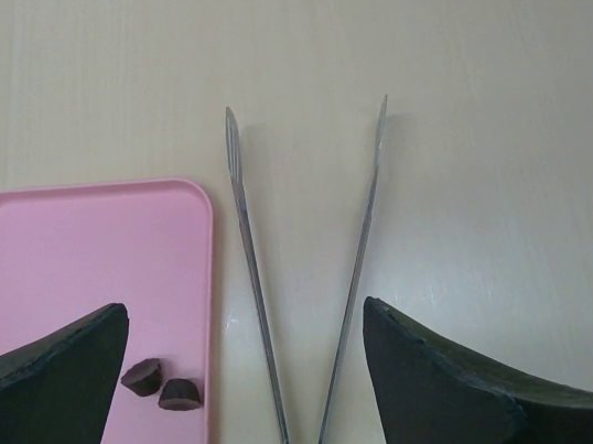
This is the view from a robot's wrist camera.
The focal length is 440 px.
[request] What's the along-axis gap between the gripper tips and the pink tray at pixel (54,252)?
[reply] Around 6.0 in to go.
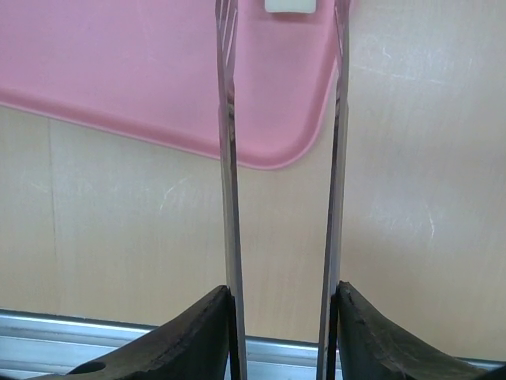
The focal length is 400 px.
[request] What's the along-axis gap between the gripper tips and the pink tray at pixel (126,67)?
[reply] Around 5.5 in to go.
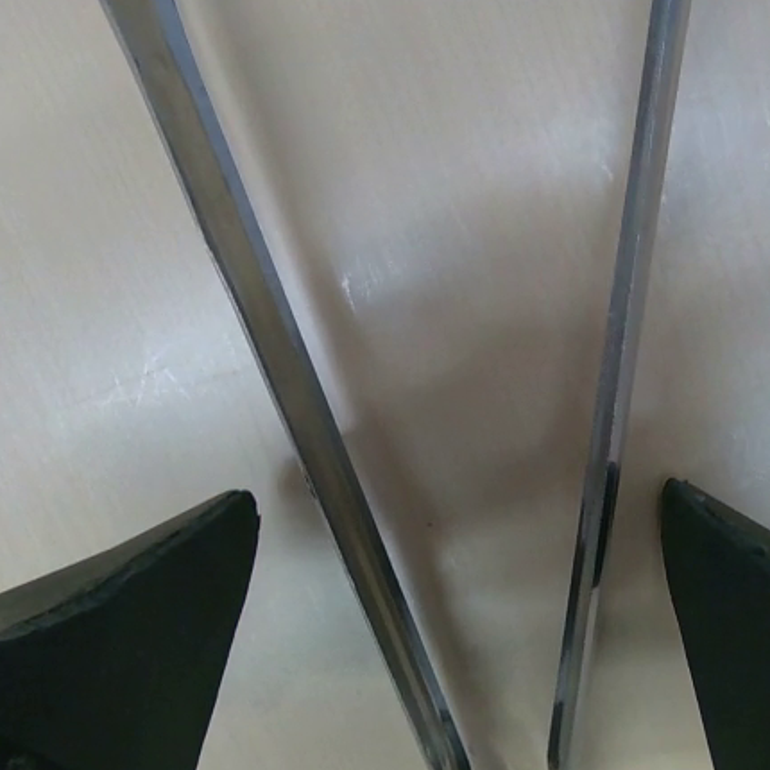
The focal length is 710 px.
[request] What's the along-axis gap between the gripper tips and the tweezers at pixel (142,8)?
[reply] Around 2.8 in to go.
